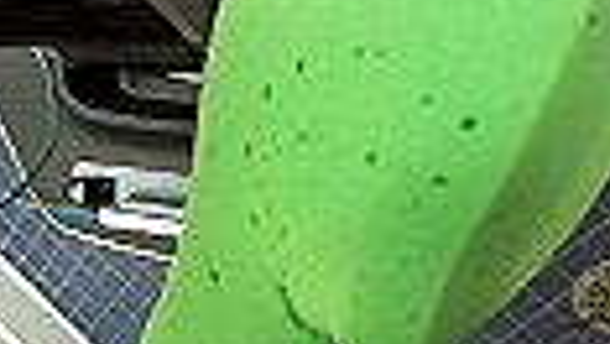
point column 153, row 221 observed depth - 42.3 centimetres
point column 75, row 101 observed depth - 41.7 centimetres
point column 101, row 148 observed depth - 44.7 centimetres
point column 122, row 169 observed depth - 45.0 centimetres
point column 122, row 190 observed depth - 45.2 centimetres
point column 86, row 294 observed depth - 90.8 centimetres
